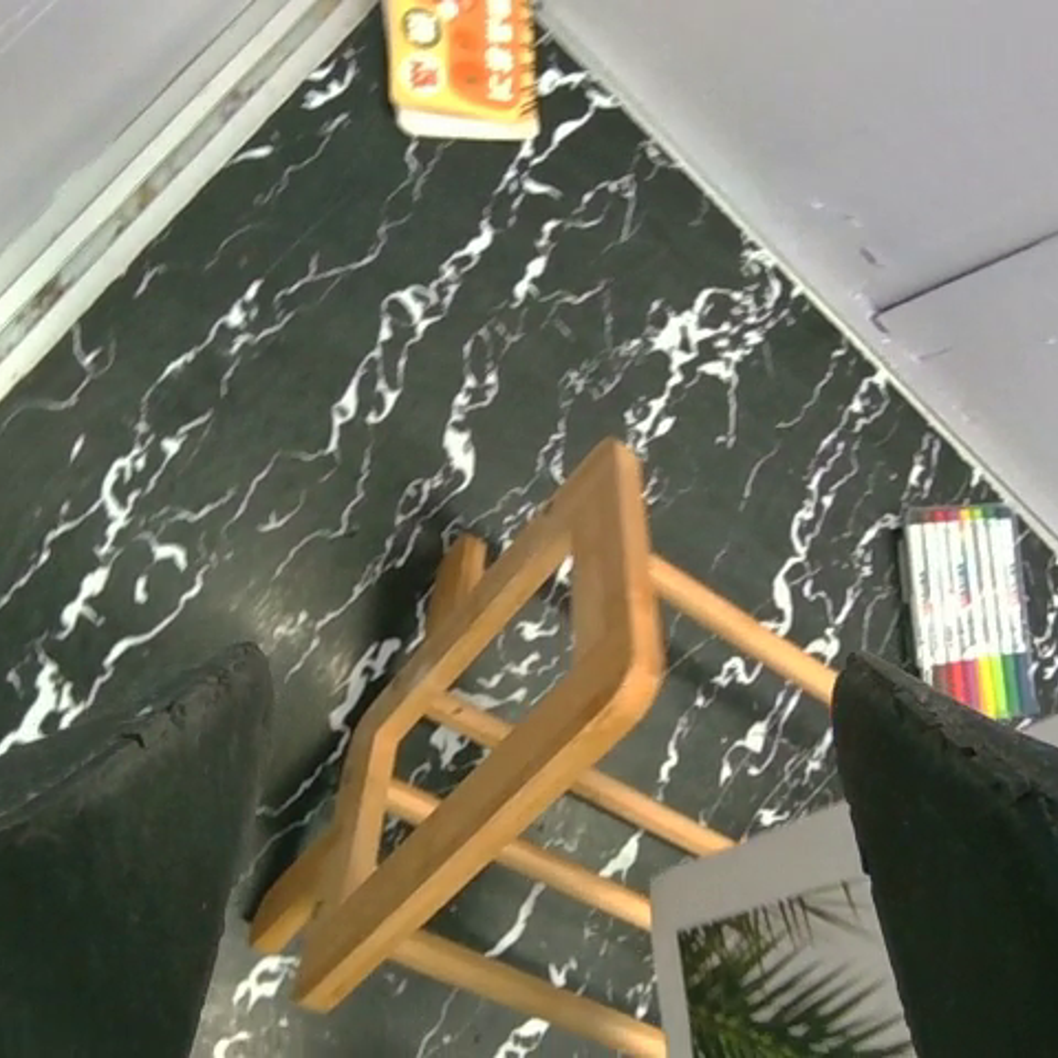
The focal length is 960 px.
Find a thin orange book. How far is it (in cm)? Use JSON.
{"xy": [461, 49], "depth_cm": 50.5}
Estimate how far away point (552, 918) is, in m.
0.505
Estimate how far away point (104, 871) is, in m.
0.094
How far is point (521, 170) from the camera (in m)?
0.530
